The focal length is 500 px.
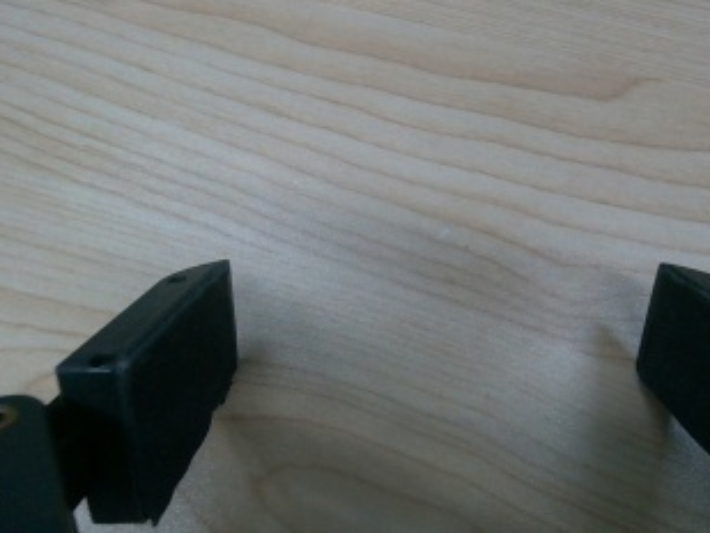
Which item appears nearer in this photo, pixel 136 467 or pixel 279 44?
pixel 136 467

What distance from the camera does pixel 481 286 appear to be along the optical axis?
0.108 meters

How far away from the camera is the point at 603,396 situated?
0.095 metres

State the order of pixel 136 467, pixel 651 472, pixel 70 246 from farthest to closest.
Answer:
pixel 70 246, pixel 651 472, pixel 136 467

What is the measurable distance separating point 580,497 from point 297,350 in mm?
60

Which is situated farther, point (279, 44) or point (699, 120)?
point (279, 44)

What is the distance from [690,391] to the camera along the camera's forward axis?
0.075 m

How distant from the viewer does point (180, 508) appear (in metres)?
0.092

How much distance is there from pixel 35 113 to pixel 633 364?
0.161 metres

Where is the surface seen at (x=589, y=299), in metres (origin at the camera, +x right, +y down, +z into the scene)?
(0.051, 0.007, 0.105)

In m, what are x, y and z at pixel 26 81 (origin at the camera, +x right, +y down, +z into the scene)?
(-0.092, -0.052, 0.146)

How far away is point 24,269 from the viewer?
0.117 m

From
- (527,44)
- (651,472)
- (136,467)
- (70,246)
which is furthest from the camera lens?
(527,44)

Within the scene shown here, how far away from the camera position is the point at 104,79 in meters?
0.144

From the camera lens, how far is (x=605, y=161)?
0.397ft

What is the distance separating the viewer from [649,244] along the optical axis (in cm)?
11.0

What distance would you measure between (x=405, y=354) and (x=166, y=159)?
0.079m

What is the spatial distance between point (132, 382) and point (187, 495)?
0.139 feet

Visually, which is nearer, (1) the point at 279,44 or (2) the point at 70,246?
(2) the point at 70,246

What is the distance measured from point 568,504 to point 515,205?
0.065 meters

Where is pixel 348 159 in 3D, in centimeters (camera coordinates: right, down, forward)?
(-0.1, -2.7, 12.6)

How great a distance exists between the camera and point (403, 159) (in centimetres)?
12.5

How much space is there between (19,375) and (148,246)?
0.118 ft
